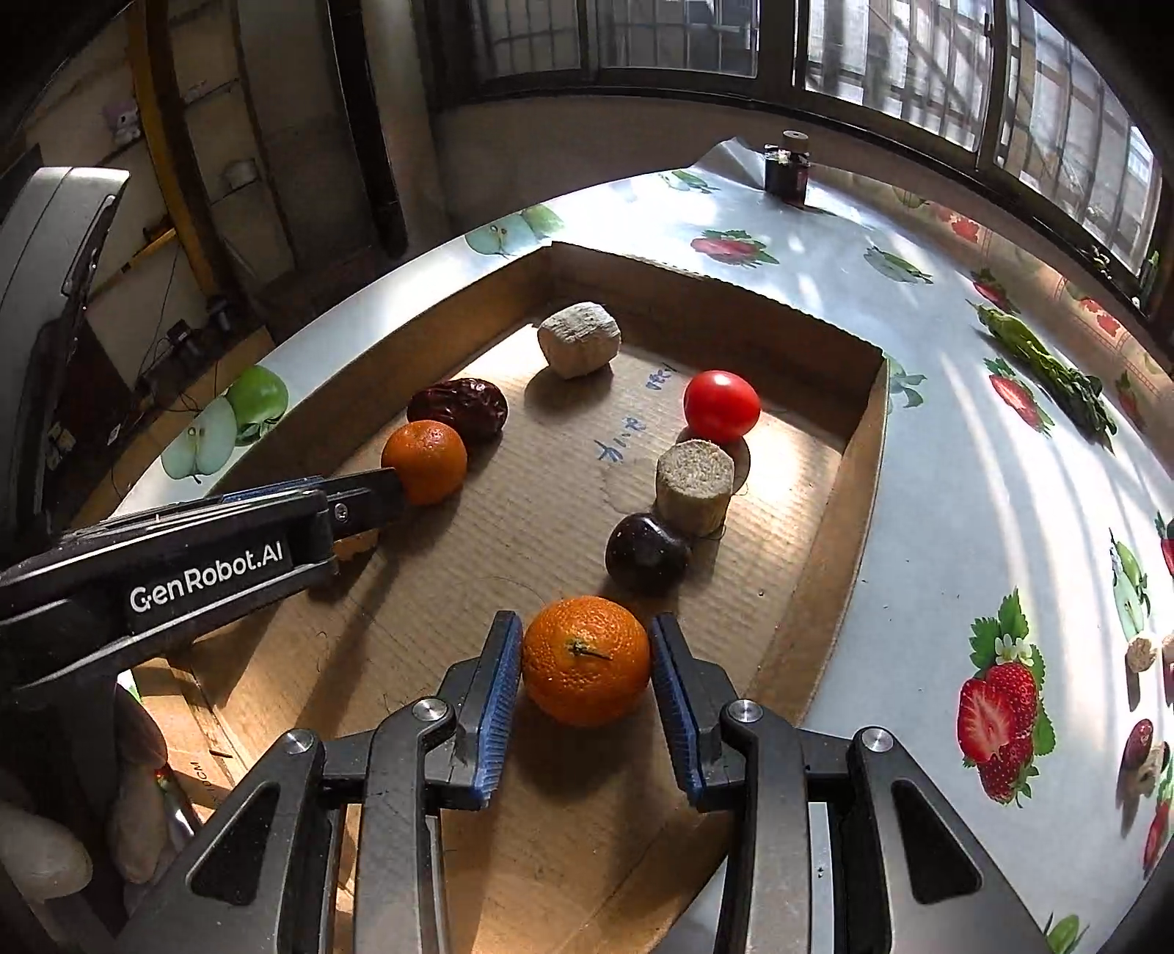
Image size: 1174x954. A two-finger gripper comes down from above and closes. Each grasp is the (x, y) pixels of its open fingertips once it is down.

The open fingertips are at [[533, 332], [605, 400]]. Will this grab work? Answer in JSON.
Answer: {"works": true}

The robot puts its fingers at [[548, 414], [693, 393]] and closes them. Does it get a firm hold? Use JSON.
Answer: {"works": false, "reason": "misses"}

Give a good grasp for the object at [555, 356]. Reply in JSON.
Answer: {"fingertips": [[500, 373], [651, 341]]}

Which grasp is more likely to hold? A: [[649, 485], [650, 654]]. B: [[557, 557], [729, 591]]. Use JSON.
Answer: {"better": "B", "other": "blocked"}

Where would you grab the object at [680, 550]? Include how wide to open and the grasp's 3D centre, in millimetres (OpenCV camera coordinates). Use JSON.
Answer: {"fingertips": [[572, 518], [729, 616]], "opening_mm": 64, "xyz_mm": [22, 20, 148]}

